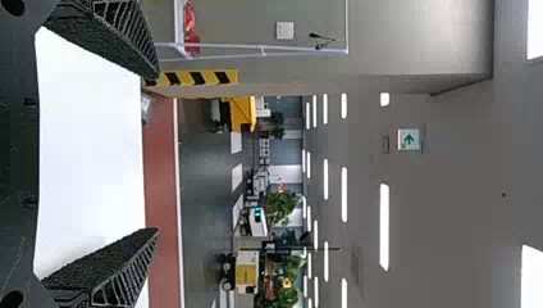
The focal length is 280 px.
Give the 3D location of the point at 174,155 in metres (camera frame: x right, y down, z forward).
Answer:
(-1.075, 0.034, 3.074)

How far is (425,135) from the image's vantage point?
299.2 centimetres

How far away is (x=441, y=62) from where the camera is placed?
2.04 metres

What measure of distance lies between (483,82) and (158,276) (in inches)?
135.70

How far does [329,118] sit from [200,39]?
655.9 cm

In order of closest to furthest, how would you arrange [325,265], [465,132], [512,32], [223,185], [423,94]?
[512,32] → [465,132] → [423,94] → [223,185] → [325,265]

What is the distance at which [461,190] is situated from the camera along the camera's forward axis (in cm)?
240.9

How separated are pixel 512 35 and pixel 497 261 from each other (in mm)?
1600

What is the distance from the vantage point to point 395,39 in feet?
6.71

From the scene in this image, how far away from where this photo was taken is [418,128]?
300.1cm

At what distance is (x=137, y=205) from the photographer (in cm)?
54.6

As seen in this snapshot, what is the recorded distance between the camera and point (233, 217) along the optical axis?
6.99 metres

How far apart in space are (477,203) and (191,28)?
256.0 cm

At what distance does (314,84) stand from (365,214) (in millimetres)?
3550

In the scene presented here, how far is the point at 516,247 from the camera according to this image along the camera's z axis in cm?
185.5

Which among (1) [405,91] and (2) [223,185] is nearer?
(1) [405,91]

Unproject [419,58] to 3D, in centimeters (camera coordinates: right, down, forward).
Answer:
(109.6, -70.0, 204.2)

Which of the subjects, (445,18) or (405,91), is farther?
(405,91)

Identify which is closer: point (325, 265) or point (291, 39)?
point (291, 39)

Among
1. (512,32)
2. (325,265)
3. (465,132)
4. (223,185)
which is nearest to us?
(512,32)

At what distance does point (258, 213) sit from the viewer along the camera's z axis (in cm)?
764.9

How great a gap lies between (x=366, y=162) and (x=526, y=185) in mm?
3227

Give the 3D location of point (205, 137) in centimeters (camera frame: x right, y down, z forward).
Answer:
(-107.7, -24.2, 452.2)
